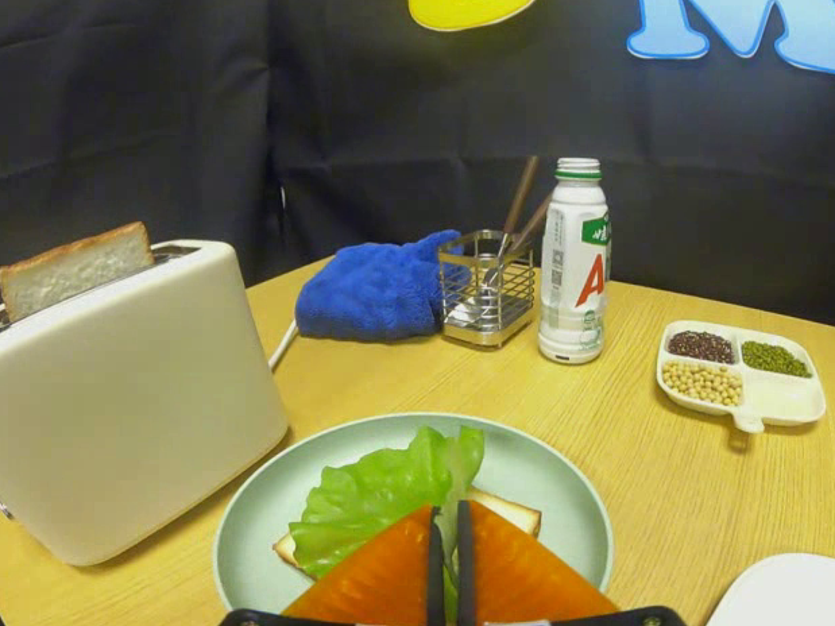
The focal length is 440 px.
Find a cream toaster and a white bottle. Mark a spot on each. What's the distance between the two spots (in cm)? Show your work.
Cream toaster: at (116, 413), depth ~ 17.8 cm
White bottle: at (575, 265), depth ~ 35.9 cm
Difference in the image plane ~ 30.2 cm
Depth difference = 35.9 - 17.8 = 18.1 cm
Total distance = sqrt(difference in the image plane**2 + depth difference**2) = sqrt(30.2**2 + 18.1**2) = 35.2 cm
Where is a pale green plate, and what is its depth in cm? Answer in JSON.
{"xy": [582, 494], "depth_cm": 21.9}
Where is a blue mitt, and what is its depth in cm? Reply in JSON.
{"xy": [375, 292], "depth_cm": 45.3}
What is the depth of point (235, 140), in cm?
87.0
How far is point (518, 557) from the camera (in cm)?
10.6
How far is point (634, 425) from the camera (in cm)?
31.5
